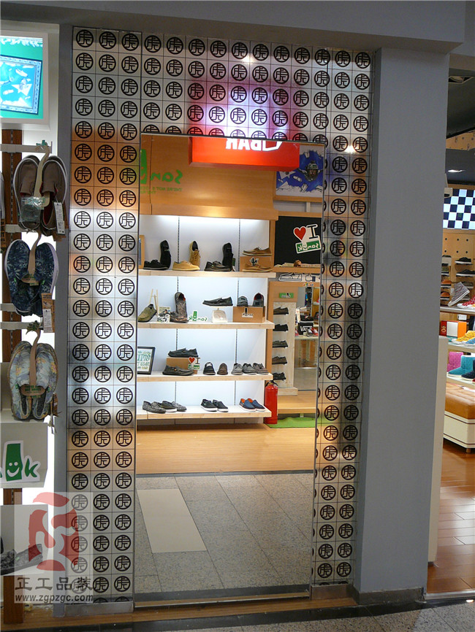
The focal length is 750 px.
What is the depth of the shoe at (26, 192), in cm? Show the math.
Edge pixels: (28, 156), (30, 230)
Actual size across the view ~ 29.4 cm
Apparent size = sqrt((30 - 28)**2 + (230 - 156)**2) = 74 px
Distance from the camera = focal length * actual size / apparent size = 750 * 29.4 / 74 = 298.0 cm
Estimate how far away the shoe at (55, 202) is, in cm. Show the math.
Edge pixels: (54, 155), (54, 238)
Actual size across the view ~ 32.6 cm
Apparent size = 238 - 155 = 83 px
Distance from the camera = focal length * actual size / apparent size = 750 * 32.6 / 83 = 294.6 cm
